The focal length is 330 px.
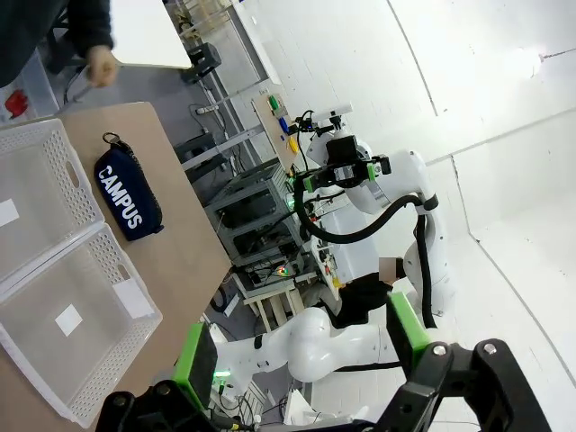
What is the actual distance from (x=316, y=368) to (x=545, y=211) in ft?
15.42

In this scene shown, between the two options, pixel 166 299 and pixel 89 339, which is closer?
pixel 89 339

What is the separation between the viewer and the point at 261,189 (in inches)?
95.94

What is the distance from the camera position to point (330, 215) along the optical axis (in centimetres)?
263.6

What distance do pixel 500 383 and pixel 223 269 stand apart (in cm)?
98.8

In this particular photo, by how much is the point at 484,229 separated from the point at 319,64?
3.31 m

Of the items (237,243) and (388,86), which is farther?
(388,86)

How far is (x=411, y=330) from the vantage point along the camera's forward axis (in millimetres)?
111

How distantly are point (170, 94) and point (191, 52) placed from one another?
1.836 feet

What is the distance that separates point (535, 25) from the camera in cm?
296.5

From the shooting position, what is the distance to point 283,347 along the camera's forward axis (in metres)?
0.85

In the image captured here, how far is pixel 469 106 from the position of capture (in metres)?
3.66

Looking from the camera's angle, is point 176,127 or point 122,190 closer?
point 122,190

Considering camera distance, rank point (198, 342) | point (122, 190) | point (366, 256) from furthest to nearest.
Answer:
point (366, 256), point (122, 190), point (198, 342)

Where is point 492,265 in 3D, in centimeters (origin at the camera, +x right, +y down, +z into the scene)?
(247.5, 54.7, 344.4)

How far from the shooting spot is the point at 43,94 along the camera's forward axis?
4.027 feet

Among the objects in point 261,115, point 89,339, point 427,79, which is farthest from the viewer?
point 427,79

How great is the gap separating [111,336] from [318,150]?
52.5cm

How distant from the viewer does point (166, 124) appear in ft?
8.59

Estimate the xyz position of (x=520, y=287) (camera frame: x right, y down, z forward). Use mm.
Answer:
(2472, 712, 2845)

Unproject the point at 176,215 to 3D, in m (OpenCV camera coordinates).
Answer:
(-0.316, -0.016, 0.875)

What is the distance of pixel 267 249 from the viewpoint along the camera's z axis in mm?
2632

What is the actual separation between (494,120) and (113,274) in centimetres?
461.4
